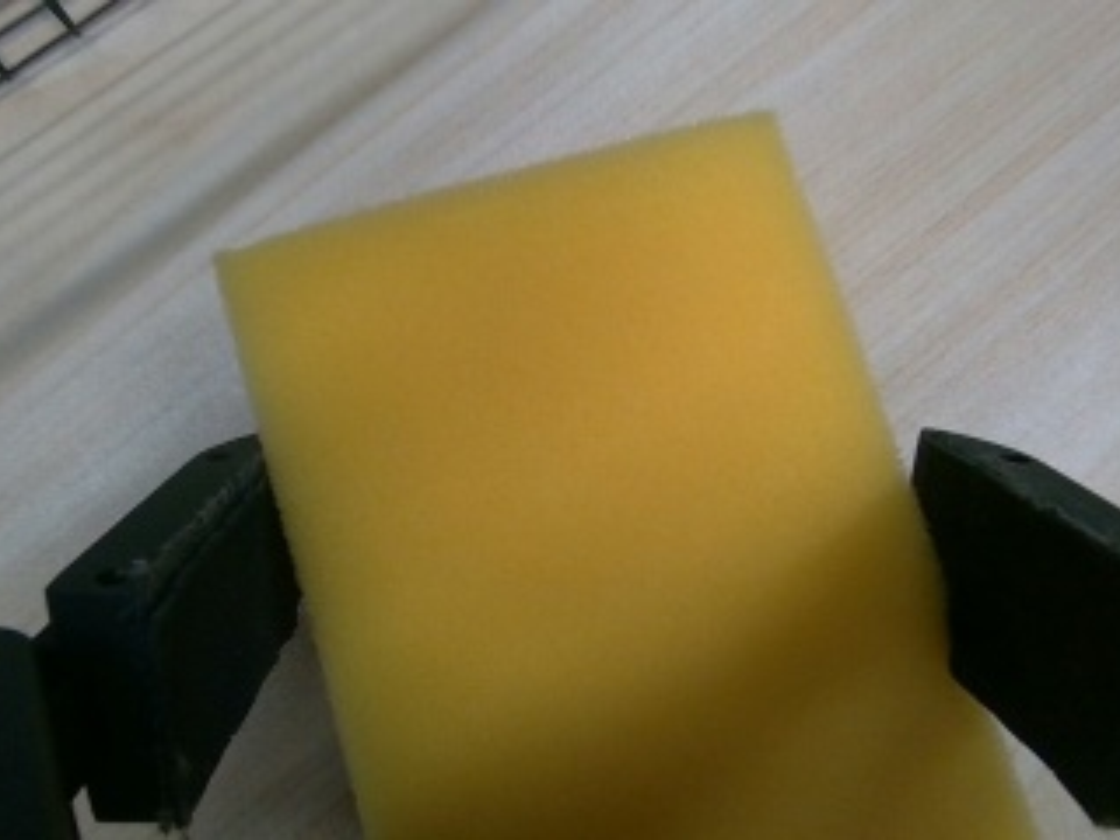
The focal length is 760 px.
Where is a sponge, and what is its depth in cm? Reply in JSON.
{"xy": [582, 474], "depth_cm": 7.8}
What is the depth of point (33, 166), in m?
0.118
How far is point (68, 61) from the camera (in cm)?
12.1
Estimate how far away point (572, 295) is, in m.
0.080
